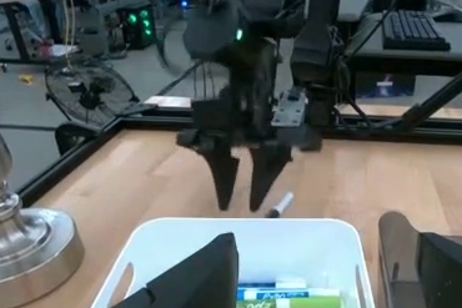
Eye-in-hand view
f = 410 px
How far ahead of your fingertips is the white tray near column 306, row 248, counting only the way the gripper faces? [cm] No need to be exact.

23 cm

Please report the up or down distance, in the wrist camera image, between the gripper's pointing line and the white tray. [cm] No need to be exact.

13 cm down

